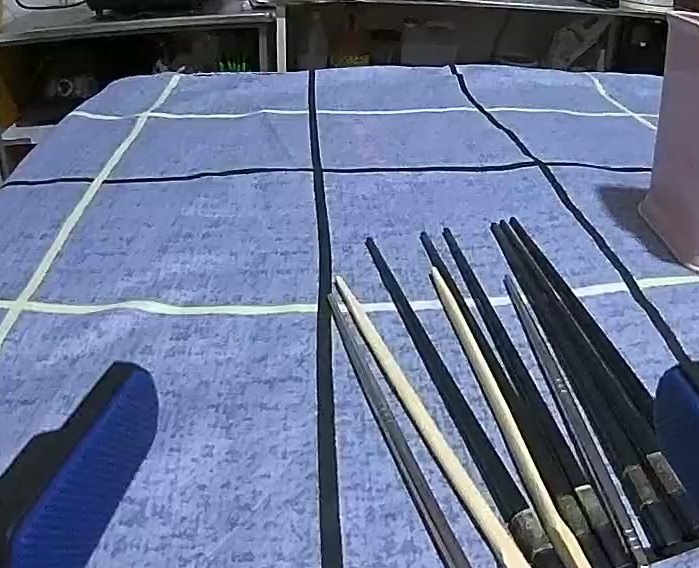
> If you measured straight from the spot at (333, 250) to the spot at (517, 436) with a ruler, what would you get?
16.3 centimetres
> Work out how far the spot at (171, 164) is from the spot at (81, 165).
7.5 centimetres
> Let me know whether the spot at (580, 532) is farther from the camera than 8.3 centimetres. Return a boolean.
true
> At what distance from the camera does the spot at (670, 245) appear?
34.4 centimetres
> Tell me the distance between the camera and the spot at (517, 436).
22.4 centimetres
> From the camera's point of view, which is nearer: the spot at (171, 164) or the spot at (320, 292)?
the spot at (320, 292)
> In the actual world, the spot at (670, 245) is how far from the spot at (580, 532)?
22.7 centimetres
